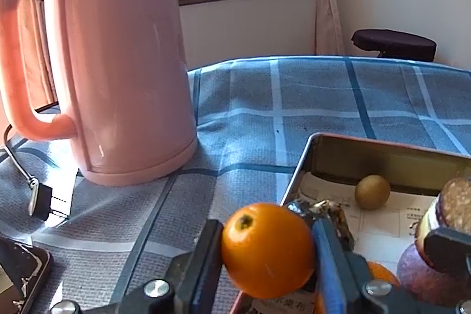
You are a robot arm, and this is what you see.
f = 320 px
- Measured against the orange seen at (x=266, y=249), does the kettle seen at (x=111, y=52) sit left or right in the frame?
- left
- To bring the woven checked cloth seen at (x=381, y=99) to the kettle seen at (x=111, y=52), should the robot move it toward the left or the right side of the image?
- left
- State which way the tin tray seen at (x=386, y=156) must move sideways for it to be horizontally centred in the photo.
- left
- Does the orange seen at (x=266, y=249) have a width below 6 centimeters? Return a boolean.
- true
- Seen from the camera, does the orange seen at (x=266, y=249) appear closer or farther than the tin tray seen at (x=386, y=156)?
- closer
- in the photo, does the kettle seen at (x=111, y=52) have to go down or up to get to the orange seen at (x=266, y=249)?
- down
